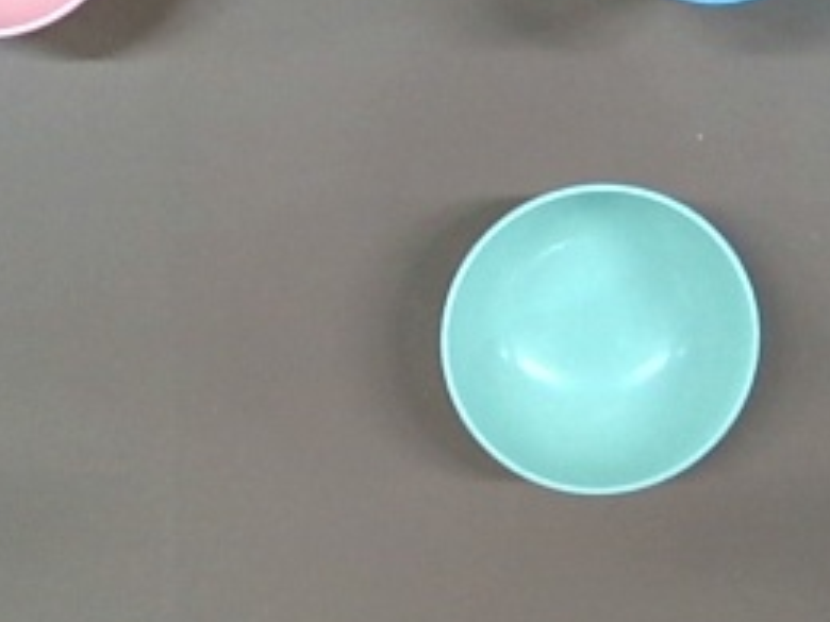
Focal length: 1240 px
Q: is the green bowl thinner than 6cm across
A) No B) Yes
A: A
Q: If I'm looking through this camera, how far away is the green bowl?
A) 57.3cm B) 117.9cm
A: A
